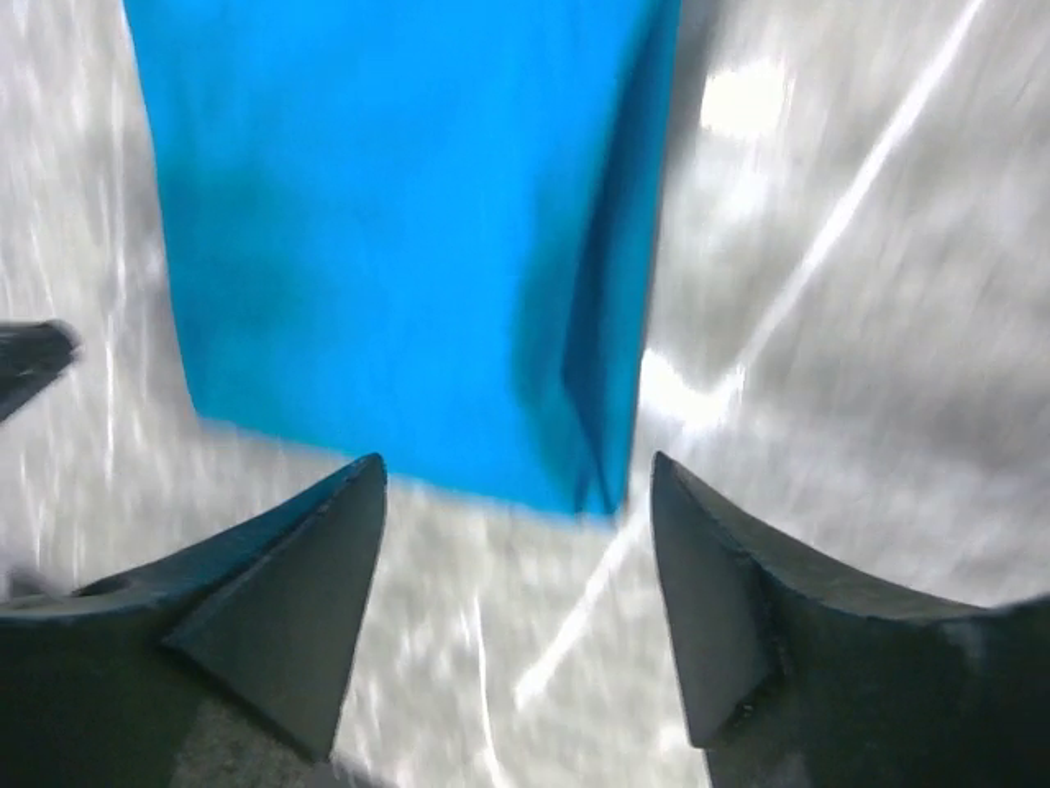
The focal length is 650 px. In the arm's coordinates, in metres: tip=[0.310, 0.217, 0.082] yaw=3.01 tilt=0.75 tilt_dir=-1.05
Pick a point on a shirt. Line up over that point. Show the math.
Shirt: pixel (396, 230)
Where the gripper would land: (623, 398)
Offset right in the picture ≈ -0.083 m
Offset up in the picture ≈ 0.050 m
Picture right, in the arm's axes = (cos(yaw), sin(yaw)) = (cos(3.01), sin(3.01)) = (-0.991, 0.131)
Picture up, in the arm's axes = (-sin(yaw), cos(yaw)) = (-0.131, -0.991)
Move = offset right · picture right + offset up · picture up = -0.083 · (-0.991, 0.131) + 0.050 · (-0.131, -0.991) = (0.076, -0.060) m
Target = tip + move = (0.310, 0.217) + (0.076, -0.060) = (0.386, 0.157) m
Distance to move = √(0.076² + (-0.060)²) = 0.097 m
Already lined up (within 0.02 m)? 0.097 ≥ 0.02, so no
